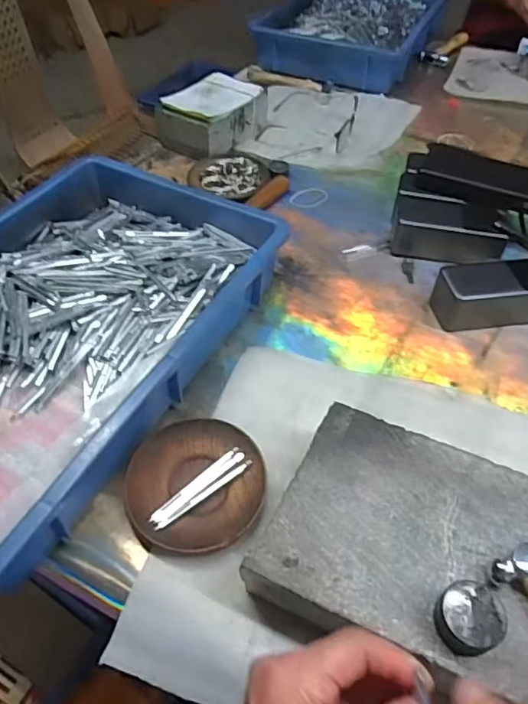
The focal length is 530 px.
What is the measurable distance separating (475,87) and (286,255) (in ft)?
1.940

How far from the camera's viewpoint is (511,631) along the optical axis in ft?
1.083

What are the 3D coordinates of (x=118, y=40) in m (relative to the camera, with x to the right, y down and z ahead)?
(-0.652, -1.395, 2.374)

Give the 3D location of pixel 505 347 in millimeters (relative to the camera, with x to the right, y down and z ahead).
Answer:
(252, -5, 555)

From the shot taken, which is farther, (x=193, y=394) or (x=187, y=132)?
(x=187, y=132)

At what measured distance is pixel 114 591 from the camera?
0.399m

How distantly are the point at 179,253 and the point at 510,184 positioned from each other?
402 millimetres

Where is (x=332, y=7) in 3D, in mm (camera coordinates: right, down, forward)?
(143, -717, 1105)

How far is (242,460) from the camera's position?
0.453 metres

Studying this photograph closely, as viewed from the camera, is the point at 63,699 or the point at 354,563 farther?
the point at 63,699

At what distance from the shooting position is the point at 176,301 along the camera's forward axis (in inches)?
21.45

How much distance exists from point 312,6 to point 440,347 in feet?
2.938

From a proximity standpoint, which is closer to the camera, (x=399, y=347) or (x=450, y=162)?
(x=399, y=347)

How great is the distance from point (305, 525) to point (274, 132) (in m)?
0.656

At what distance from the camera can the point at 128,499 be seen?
0.431 meters

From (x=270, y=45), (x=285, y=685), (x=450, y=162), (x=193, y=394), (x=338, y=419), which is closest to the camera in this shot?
(x=285, y=685)

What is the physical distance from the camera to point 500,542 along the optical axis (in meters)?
0.362

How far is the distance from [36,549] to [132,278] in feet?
0.946

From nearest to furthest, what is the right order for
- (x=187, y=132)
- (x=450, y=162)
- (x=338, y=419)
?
(x=338, y=419), (x=450, y=162), (x=187, y=132)

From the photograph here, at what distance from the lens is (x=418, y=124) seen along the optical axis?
0.882 meters

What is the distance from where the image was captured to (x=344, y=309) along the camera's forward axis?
1.921ft

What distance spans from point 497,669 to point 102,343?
0.415 meters

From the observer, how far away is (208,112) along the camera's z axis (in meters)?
0.749
